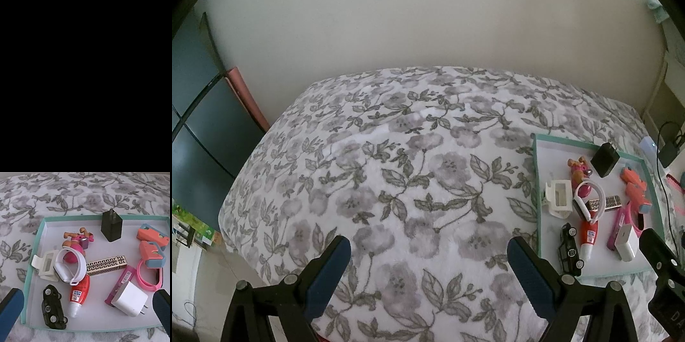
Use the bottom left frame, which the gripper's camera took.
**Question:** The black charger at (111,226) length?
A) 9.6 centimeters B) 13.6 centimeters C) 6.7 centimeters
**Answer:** C) 6.7 centimeters

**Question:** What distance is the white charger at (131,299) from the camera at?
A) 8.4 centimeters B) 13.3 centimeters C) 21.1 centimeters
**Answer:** C) 21.1 centimeters

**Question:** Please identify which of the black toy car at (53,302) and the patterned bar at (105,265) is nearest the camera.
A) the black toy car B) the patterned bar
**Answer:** A) the black toy car

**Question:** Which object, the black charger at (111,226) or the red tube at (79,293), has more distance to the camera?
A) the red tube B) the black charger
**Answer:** B) the black charger

